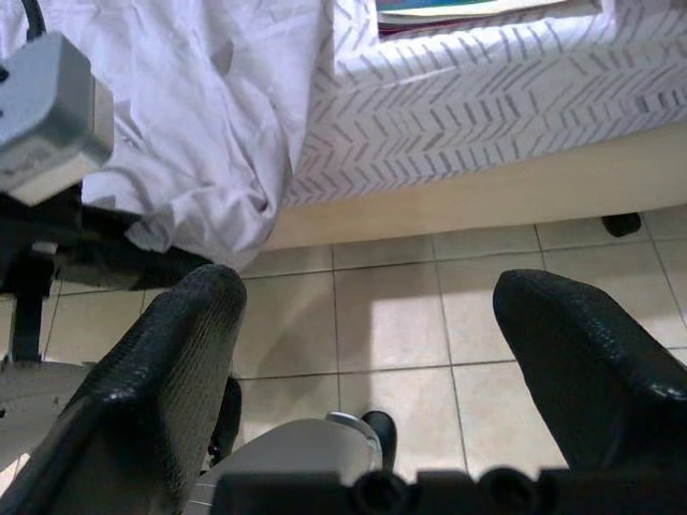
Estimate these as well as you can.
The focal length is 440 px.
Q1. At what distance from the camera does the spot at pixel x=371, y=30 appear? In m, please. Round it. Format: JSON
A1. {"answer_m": 0.40}

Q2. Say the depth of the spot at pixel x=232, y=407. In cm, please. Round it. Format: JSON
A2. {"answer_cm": 67}

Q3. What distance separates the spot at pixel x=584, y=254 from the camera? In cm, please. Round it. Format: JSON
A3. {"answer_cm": 73}

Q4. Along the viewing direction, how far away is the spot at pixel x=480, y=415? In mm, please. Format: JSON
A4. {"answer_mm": 656}

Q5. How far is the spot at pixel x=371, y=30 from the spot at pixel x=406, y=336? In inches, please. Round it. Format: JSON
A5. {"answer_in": 19}

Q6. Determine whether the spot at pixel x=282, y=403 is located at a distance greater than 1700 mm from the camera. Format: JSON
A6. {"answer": false}

